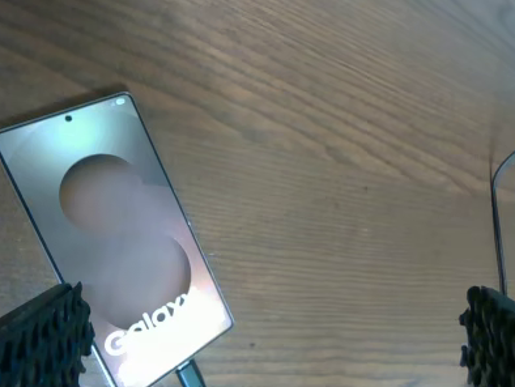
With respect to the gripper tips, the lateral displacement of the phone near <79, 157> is 11.6 cm to the left.
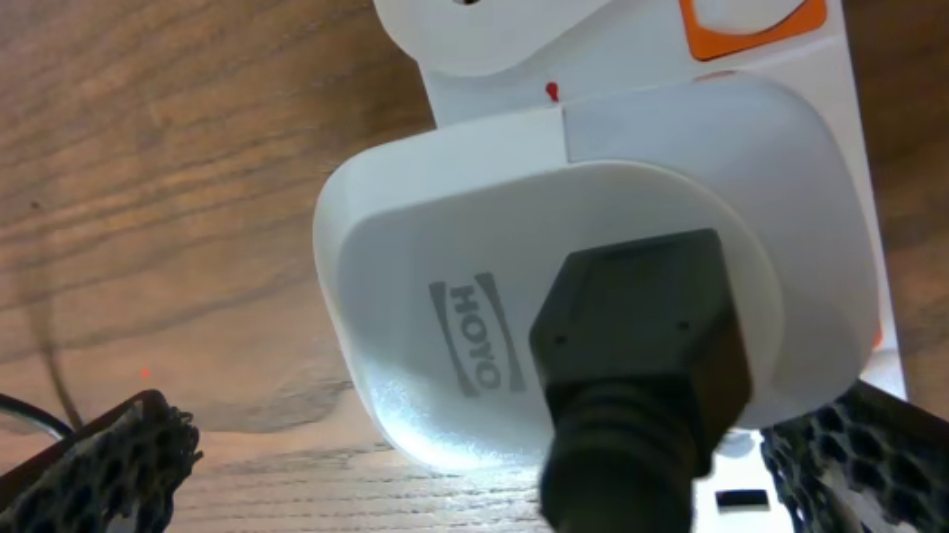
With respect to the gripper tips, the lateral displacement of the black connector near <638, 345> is 1.4 cm to the right.
